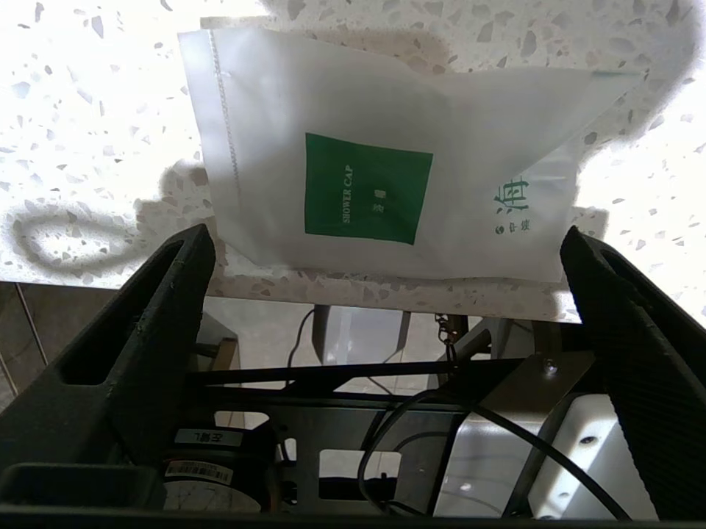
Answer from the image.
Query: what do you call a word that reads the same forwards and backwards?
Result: A palindrome
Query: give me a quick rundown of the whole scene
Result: A white packet with a green printed label lies on a pale speckled surface, with two black gripper jaws on either side of the view. Below the edge of the surface there's a dark metal frame with cables and some white and metallic parts, and a tiled floor further down.
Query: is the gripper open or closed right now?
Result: It's open, with the two black jaws spread wide apart.
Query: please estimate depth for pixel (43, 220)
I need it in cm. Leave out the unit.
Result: 13.9
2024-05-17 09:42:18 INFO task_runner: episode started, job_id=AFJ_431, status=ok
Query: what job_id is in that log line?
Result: The job_id is AFJ_431.
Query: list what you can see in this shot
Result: I can see a white shower cap packet, a speckled countertop, two black gripper jaws, a dark metal frame, black cables and a tiled floor.
